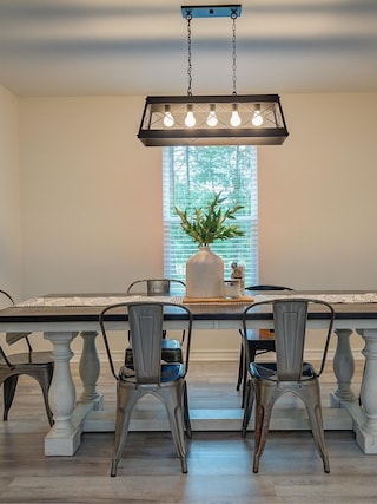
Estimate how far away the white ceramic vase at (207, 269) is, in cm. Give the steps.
Edge pixels: (204, 246), (204, 299)
Real size ≈ 34.4 cm
Size in the image = 299 - 246 = 53 px
Focal length ≈ 490 px
Distance = focal length * real size / size in the image = 490 * 34.4 / 53 = 318.0 cm
